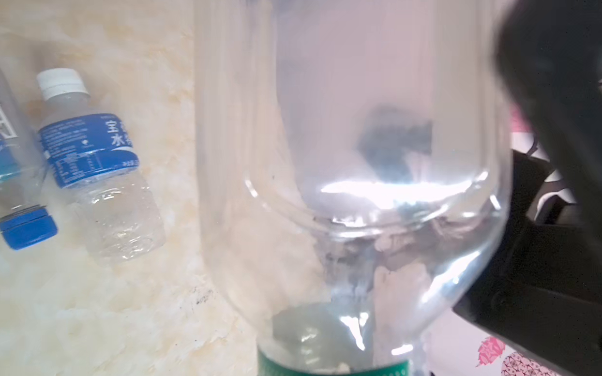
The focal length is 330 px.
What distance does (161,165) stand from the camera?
0.408 metres

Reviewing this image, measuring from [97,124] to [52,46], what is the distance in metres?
0.109

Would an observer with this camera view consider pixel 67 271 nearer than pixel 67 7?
Yes

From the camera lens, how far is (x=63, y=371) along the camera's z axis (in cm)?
29.7

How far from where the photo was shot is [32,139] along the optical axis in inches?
10.82

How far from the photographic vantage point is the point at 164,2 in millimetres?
461

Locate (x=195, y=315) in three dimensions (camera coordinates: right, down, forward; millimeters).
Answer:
(-124, 144, 400)

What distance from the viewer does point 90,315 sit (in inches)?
12.62

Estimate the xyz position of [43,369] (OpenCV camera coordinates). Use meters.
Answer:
(-0.209, 0.141, 0.287)

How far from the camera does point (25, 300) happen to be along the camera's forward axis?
289 millimetres

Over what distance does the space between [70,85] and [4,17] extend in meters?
0.083

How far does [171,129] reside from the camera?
0.428m

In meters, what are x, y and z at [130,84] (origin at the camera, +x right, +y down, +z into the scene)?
(-0.188, -0.106, 0.399)

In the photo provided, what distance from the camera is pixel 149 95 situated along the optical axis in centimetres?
41.5

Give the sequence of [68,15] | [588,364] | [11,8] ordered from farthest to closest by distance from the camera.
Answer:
[68,15] → [11,8] → [588,364]

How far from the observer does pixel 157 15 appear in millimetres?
448

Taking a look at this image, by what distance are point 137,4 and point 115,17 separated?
39mm

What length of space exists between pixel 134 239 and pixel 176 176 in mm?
91

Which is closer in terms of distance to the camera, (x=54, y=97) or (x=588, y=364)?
(x=588, y=364)

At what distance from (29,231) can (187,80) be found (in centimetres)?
26.1

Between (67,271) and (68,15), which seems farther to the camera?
(68,15)

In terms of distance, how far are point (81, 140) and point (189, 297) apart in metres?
0.198

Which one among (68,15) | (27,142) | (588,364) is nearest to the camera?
(588,364)
